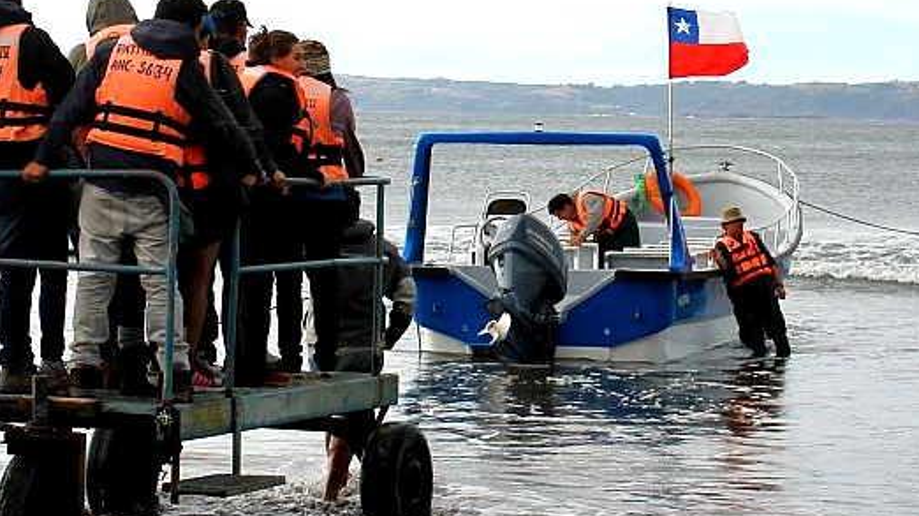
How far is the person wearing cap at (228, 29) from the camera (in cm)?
917.2
